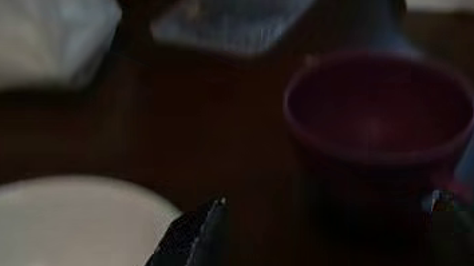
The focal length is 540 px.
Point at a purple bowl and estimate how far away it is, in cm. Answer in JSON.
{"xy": [379, 120], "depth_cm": 30.7}
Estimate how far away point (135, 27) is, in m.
0.494
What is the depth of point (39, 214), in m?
0.250
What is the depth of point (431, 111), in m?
0.289
